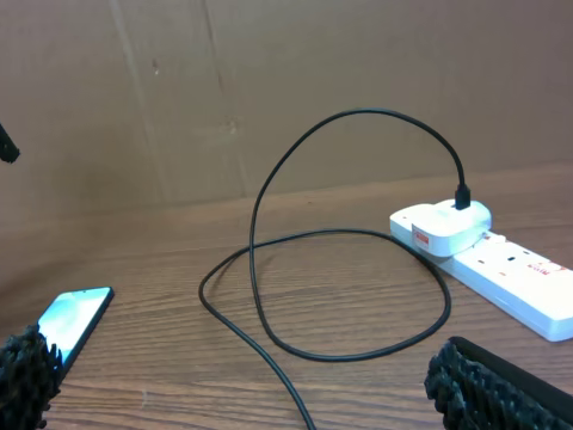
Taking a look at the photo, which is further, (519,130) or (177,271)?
(519,130)

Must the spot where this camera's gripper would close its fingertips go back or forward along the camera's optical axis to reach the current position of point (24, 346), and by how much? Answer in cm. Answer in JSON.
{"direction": "back", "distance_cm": 1.8}

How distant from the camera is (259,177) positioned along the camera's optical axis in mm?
636

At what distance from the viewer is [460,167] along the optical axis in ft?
1.206

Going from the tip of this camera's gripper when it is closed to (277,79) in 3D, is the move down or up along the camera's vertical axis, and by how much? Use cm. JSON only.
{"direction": "up", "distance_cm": 23.2}

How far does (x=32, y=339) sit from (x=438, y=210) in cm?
37.7

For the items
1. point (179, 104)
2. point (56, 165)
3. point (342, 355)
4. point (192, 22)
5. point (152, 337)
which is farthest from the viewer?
point (56, 165)

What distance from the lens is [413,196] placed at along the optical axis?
0.554 m

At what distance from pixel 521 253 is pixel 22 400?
391mm

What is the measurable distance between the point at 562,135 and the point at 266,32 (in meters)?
0.430

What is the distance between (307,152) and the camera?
0.609 metres

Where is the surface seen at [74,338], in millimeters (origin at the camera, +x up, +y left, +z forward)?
(-126, 216, 376)

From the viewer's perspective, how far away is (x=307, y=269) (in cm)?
43.8

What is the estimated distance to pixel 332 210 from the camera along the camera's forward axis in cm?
55.3

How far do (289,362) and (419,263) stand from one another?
17.8 cm

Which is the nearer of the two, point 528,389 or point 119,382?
point 528,389

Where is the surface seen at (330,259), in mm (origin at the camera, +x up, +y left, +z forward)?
(-51, -48, 448)

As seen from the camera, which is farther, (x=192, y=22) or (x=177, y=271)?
(x=192, y=22)

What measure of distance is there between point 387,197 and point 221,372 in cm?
34.7

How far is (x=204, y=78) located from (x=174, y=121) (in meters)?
0.086

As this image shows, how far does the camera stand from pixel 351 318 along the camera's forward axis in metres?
0.360

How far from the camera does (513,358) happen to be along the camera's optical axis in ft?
0.973

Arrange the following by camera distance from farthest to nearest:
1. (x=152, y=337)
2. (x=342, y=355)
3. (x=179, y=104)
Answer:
(x=179, y=104), (x=152, y=337), (x=342, y=355)

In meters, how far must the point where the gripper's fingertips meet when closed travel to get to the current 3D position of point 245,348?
0.266

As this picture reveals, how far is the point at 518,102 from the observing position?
0.545 m

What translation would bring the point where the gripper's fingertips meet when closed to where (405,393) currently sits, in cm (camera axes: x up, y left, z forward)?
(-9.3, -9.3, 19.0)

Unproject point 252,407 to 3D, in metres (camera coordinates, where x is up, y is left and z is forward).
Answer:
(-0.145, 0.026, 0.290)
